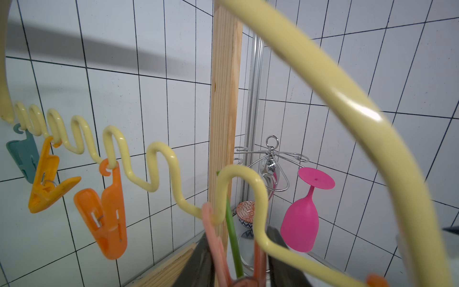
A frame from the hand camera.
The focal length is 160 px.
**how much further does the gripper need to advance to be level with the orange clip near <46, 192>
Report lengths in centimeters. Answer in JSON.**
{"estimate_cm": 4.7}

**In which lateral direction, left or right, does the orange clip near <46, 192> sit relative to the gripper? Answer in JSON.**
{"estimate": "left"}

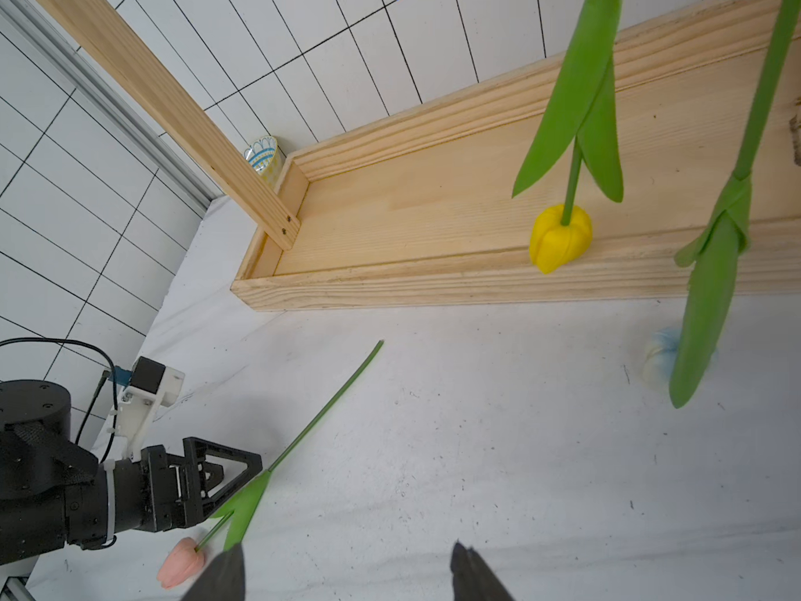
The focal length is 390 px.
**how much further does the gripper need to advance to be level with the yellow tulip
Report lengths in centimeters. Answer in JSON.**
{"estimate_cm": 22.5}

**In which lateral direction, left or right, does the yellow tulip sit relative to the gripper? Answer in JSON.**
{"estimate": "right"}

